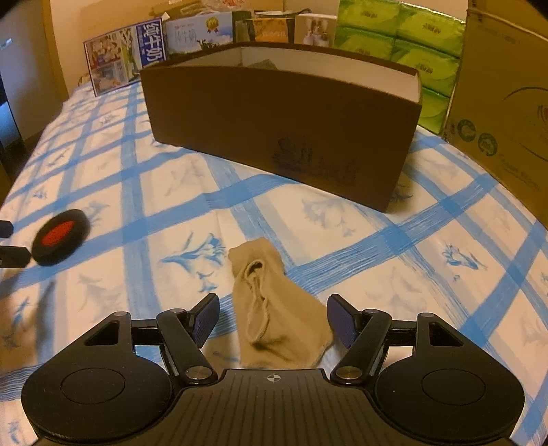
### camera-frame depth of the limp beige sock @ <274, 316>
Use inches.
6.1 in.

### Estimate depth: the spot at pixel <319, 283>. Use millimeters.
190 mm.

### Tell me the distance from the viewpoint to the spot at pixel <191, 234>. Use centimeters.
22.3 cm.

